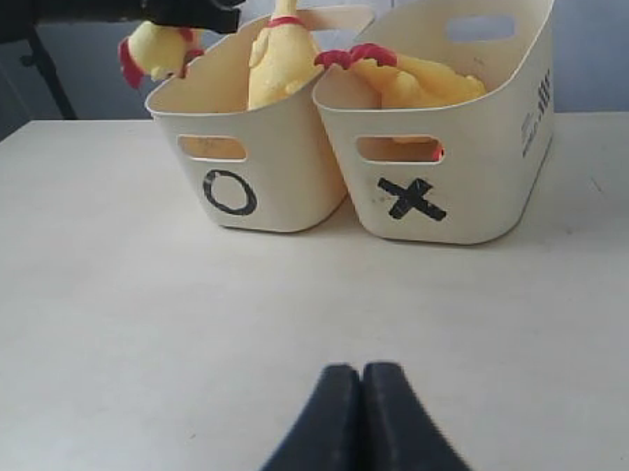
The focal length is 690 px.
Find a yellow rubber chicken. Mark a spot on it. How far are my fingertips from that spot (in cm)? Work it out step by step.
Where the fingertips would meet: pixel (358, 412), depth ≈ 12.0 cm
Yellow rubber chicken: pixel (160, 52), depth ≈ 57.7 cm
Forward = object depth - fingertip depth = 57.7 - 12.0 = 45.7 cm
Right of the fingertips ≈ -16.7 cm
Down from the fingertips ≈ -18.0 cm
Distance = √(forward² + right² + down²) = √(45.7² + (-16.7)² + (-18.0)²) = 51.9 cm
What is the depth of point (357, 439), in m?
0.095
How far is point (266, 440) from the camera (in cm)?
48.5
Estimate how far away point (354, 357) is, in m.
0.532
